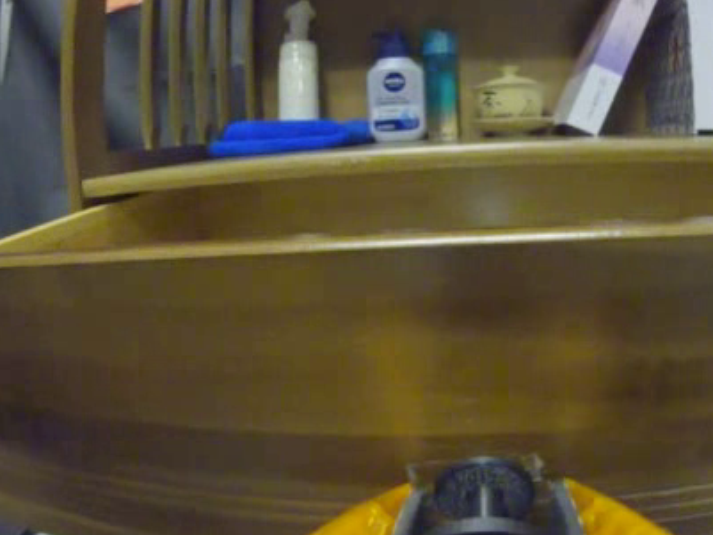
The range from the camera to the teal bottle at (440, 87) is 599 millimeters.
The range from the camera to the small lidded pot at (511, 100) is 533 millimeters.
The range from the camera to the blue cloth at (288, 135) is 522 millimeters.
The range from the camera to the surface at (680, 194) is 295 millimeters.
